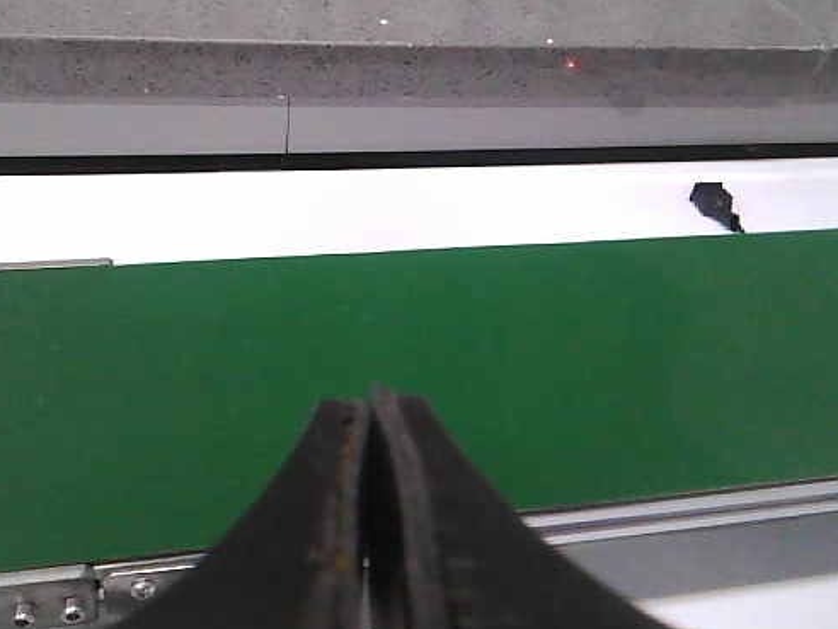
how far is the hand from the green conveyor belt at the finger tips
About 23.1 cm.
